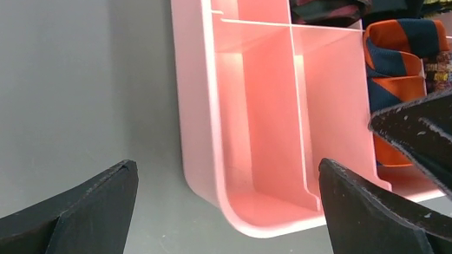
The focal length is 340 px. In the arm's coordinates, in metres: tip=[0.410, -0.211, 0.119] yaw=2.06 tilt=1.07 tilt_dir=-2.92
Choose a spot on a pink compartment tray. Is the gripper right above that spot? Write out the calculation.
Pink compartment tray: pixel (273, 88)
Spot straight below the gripper: (213, 172)
Gap right in the image ≈ 0.063 m
Gap up in the image ≈ 0.058 m
Image right, in the arm's axes = (cos(yaw), sin(yaw)) = (cos(2.06), sin(2.06)) = (-0.470, 0.883)
Image up, in the arm's axes = (-sin(yaw), cos(yaw)) = (-0.883, -0.470)
Move = gap right · image right + gap up · image up = 0.063 · (-0.470, 0.883) + 0.058 · (-0.883, -0.470) = (-0.081, 0.028) m
New position = tip + move = (0.410, -0.211) + (-0.081, 0.028) = (0.329, -0.183) m
Length of the move = √((-0.081)² + 0.028²) = 0.086 m
Lined up (within 0.02 m)? 0.086 ≥ 0.02, so no
